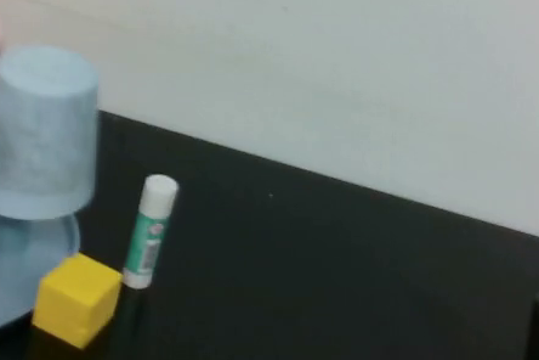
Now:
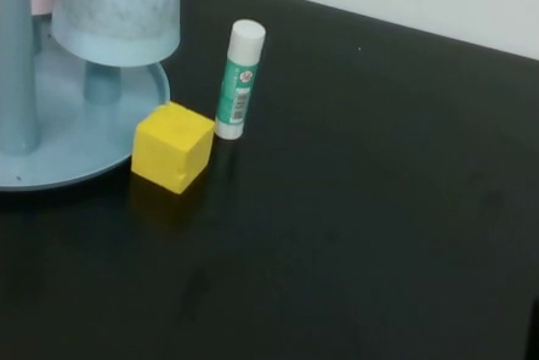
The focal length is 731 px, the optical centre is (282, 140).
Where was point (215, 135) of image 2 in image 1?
[123, 286]
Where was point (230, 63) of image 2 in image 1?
[141, 216]
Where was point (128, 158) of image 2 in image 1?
[29, 312]
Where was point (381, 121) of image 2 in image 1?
[288, 270]
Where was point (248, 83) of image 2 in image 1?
[158, 235]
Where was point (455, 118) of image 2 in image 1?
[359, 267]
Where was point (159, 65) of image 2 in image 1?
[70, 215]
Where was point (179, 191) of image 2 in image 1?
[80, 346]
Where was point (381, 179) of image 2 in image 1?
[285, 331]
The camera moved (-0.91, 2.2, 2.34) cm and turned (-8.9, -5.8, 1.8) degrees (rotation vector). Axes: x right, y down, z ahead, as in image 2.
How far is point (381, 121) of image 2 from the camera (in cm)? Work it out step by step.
Match in image 1: (288, 270)
Lens distortion: small
Corrected for the turn = (288, 270) rotated by (8.9, 5.8, -1.8) degrees = (364, 154)
Shift in y = 154 − 121 = 33 px
Pixels from centre = 154 − 140 = 14 px
Depth = (focal length × move down − pixels from centre × move ahead) ÷ shift = (731 × 2.2 − 14 × 2.34) ÷ 33 = (1608.2 − 32.76) ÷ 33 = 1575.44 ÷ 33 = 47.7 cm
